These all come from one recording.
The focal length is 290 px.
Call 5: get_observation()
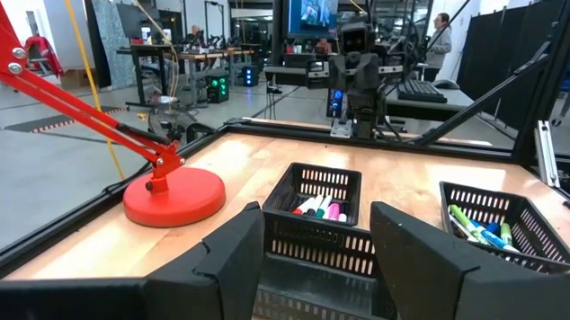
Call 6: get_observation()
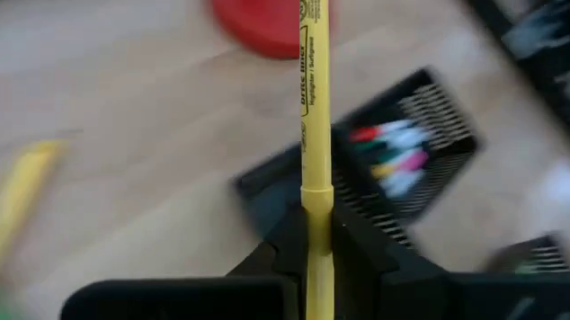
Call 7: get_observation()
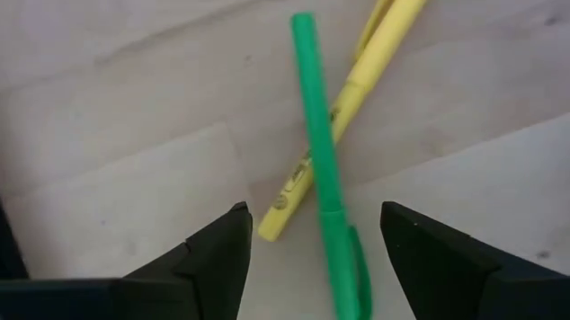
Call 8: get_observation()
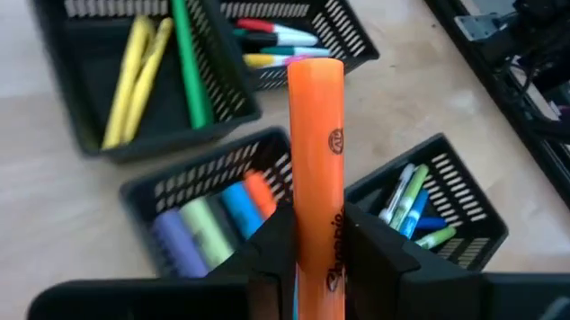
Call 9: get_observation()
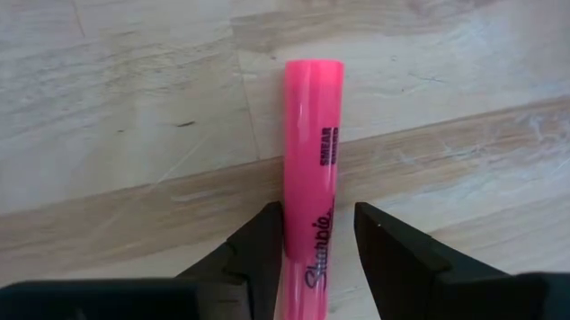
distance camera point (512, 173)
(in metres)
0.11 meters.
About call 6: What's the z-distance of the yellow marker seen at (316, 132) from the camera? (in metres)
0.09 meters.
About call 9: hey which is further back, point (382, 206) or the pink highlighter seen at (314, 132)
Point (382, 206).
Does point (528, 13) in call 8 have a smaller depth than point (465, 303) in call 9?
Nope.
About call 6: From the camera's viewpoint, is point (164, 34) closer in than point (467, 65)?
Yep.
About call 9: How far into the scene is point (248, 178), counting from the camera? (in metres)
0.10 meters.
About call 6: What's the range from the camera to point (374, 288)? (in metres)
0.06 meters.
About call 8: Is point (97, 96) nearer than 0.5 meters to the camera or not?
Yep.
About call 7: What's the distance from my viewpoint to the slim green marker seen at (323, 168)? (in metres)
0.11 meters.
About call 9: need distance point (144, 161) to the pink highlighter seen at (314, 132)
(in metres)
0.05 meters.
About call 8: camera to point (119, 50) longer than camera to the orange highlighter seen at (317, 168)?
Yep.
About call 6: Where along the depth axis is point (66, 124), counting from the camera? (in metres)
0.22 meters.
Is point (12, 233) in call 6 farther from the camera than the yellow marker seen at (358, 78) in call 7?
Yep.
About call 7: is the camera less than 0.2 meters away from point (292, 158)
Yep.
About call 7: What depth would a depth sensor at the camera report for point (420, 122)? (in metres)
0.13 meters.
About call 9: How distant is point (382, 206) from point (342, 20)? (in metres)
0.07 meters.
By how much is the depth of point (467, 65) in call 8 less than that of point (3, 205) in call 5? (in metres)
1.42 meters.
